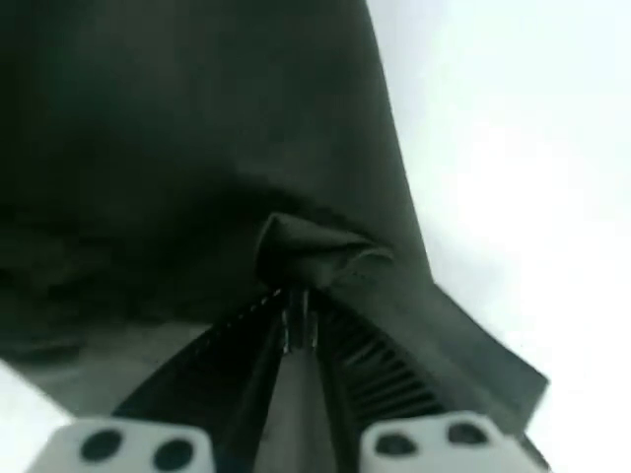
Q1. Which one is farther, camera-wise: point (x=470, y=145) or point (x=71, y=440)? Tell me briefly.
A1. Point (x=470, y=145), it's more distant.

Q2. Depth of point (x=566, y=287) minus depth of point (x=566, y=22)? Tell me briefly.
A2. 2.5 cm, approximately.

Q3. distance from camera to point (x=271, y=111)? Tell me briefly.
A3. Roughly 13.0 cm.

